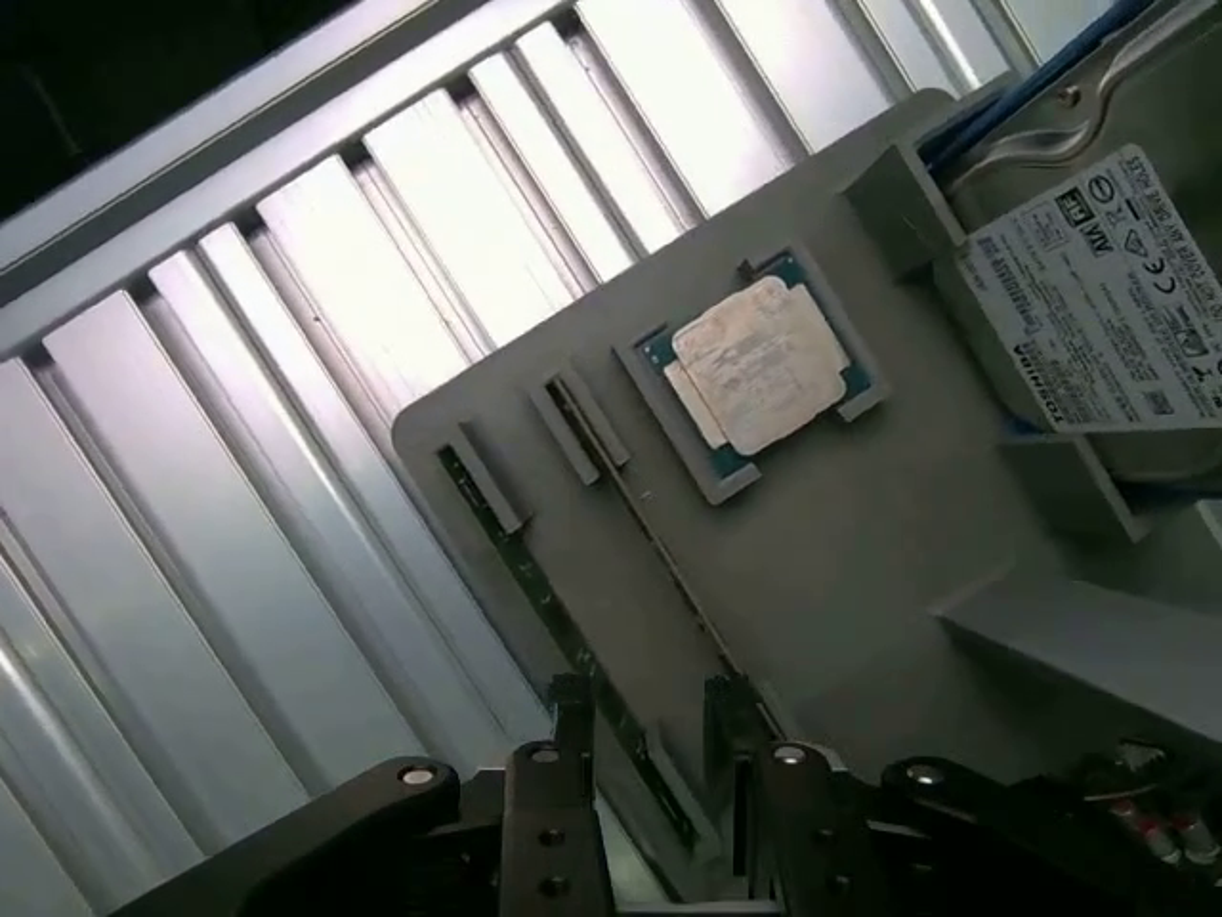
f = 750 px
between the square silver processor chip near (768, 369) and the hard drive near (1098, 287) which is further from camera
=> The square silver processor chip.
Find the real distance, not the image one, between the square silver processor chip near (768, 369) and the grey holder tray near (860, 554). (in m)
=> 0.067 metres.
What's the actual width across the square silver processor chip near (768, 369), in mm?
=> 49 millimetres.
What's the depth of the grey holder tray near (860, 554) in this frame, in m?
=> 0.237 metres.
